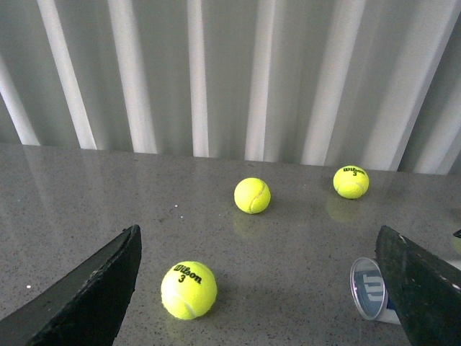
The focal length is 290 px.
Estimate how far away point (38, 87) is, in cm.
69.0
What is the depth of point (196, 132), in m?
0.694
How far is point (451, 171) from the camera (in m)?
0.705
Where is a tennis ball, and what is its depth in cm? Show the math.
Position in the image: (189, 290)
Opposite edges: (188, 262), (188, 319)
Size in the image = 319 − 262 = 57 px
Physical size ≈ 6.5 cm
Depth = focal length × physical size / size in the image = 290 × 6.5 / 57 = 33.1 cm
